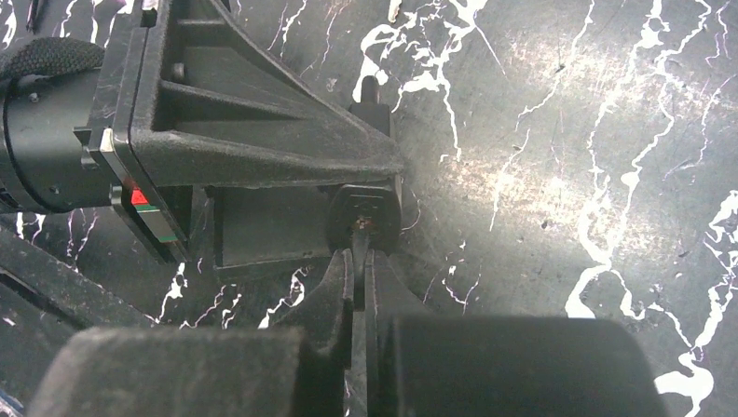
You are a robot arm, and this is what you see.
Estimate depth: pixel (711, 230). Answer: 17.6cm
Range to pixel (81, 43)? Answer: 15.5cm
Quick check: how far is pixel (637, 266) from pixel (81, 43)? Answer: 25.2cm
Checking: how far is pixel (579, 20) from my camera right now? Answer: 20.0cm
